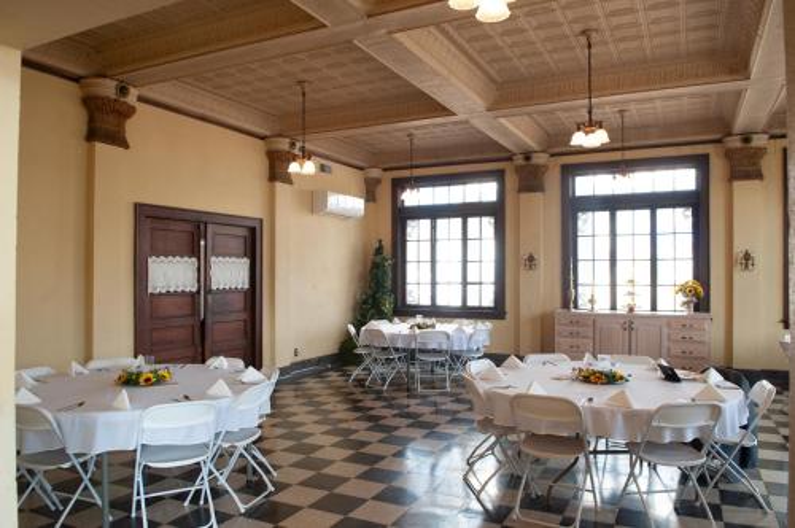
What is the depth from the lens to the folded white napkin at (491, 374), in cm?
457.0
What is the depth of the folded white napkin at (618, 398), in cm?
384.4
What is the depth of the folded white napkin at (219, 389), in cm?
405.1
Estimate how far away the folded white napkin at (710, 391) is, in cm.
395.2
